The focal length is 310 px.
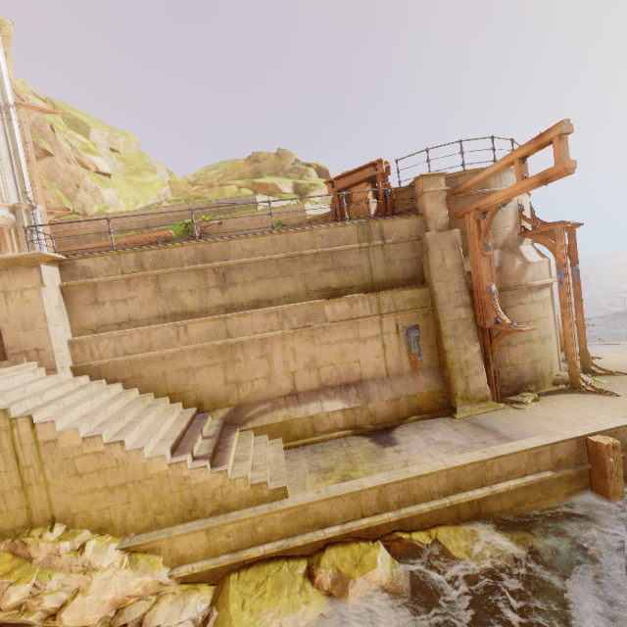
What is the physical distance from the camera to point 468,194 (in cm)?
957

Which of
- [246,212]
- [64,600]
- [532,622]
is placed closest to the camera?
[64,600]

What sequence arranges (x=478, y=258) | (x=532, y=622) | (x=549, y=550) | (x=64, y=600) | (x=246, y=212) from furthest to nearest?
(x=246, y=212)
(x=478, y=258)
(x=549, y=550)
(x=532, y=622)
(x=64, y=600)

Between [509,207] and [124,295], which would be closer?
[124,295]

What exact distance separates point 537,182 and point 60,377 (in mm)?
11813

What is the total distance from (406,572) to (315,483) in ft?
7.82

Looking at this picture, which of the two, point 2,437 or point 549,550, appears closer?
point 2,437

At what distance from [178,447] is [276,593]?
10.6ft

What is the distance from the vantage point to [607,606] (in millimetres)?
5734

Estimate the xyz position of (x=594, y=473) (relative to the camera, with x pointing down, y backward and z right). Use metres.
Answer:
(3.56, -6.96, 6.24)

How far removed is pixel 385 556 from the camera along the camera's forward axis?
6.18 m

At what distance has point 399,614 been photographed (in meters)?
5.75

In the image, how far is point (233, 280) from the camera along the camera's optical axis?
8.74m

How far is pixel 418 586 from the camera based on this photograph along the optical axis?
618 cm

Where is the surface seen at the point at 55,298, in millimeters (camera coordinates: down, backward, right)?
(-377, -7785, -6411)

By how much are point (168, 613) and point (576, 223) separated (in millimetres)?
14391

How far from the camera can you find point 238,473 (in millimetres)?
6281

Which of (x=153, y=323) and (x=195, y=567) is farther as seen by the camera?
(x=153, y=323)

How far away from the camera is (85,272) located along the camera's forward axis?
26.9 feet

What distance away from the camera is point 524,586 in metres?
6.26

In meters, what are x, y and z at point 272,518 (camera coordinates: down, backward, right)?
(3.99, -6.10, -0.79)

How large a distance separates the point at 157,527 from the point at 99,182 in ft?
72.3

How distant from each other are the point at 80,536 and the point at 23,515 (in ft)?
3.57
